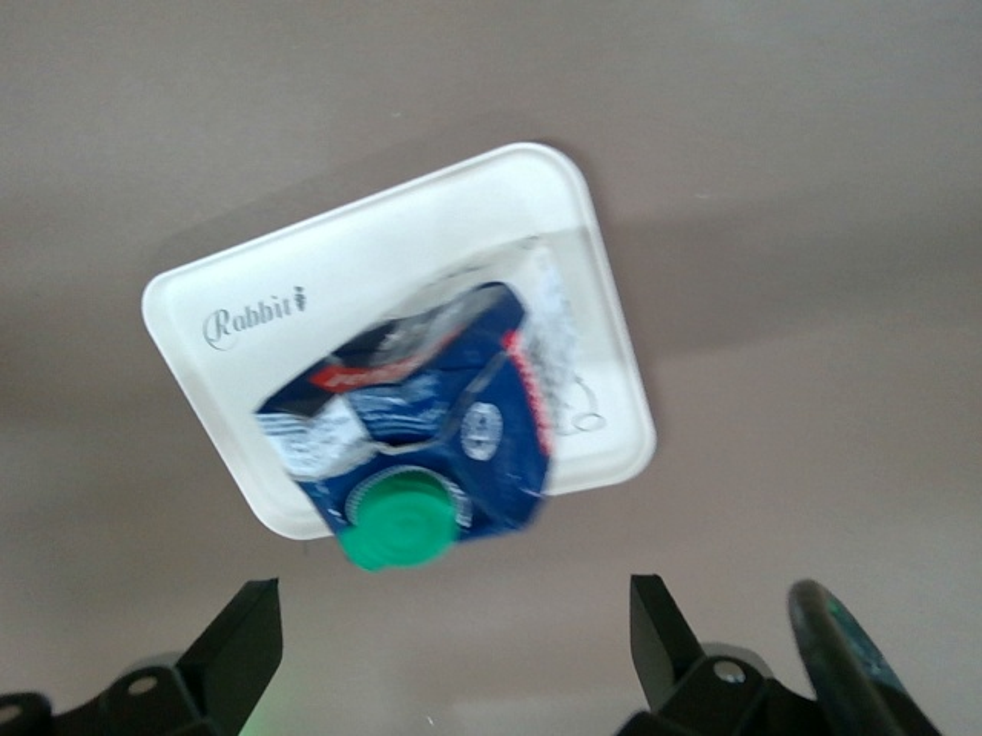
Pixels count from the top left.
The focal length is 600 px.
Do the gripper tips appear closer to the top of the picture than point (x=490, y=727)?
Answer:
Yes.
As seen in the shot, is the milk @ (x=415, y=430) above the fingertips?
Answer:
Yes.
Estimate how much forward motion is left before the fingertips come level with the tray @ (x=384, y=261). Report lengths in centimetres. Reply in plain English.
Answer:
Measured along the approach axis, the fingertips are short of the tray @ (x=384, y=261) by 20.4 cm.
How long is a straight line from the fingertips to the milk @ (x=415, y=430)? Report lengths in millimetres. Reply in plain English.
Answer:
Right now, the milk @ (x=415, y=430) is 48 mm from the gripper tips.
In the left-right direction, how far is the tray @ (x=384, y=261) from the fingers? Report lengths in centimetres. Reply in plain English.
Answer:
The arm's lateral step to align the jaws with the tray @ (x=384, y=261) is 5.3 cm to the left.
